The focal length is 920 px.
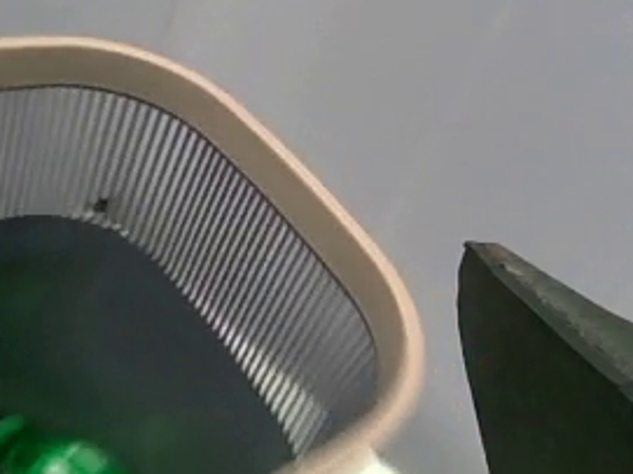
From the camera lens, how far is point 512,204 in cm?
64.1

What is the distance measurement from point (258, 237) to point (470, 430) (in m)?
0.34

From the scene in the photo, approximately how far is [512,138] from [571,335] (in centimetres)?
53.3

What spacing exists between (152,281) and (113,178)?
0.202 ft

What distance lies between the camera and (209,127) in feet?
1.49

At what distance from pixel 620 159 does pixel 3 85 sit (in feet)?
1.24

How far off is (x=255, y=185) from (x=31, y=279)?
15.8 cm

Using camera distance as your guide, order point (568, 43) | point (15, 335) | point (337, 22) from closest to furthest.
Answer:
point (15, 335) < point (568, 43) < point (337, 22)

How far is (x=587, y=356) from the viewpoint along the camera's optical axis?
0.327ft

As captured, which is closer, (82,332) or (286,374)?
(286,374)

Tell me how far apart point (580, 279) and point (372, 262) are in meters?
0.28

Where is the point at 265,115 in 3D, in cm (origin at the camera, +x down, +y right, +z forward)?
(-9.8, -4.2, 73.1)

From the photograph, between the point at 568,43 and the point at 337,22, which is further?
the point at 337,22

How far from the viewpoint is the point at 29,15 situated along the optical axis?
61.3 cm

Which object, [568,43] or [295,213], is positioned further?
[568,43]

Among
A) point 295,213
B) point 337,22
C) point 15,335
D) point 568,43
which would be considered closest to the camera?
point 295,213

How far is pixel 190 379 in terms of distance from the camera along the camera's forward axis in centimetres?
49.8

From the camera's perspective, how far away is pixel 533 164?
0.62 meters

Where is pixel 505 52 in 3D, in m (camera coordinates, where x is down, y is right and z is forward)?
(-0.121, 0.123, 0.603)

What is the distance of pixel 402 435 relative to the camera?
0.75 m

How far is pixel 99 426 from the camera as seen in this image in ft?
1.79

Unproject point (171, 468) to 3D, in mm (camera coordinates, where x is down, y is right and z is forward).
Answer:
(125, -80, 506)

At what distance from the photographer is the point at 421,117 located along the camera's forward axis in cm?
65.4
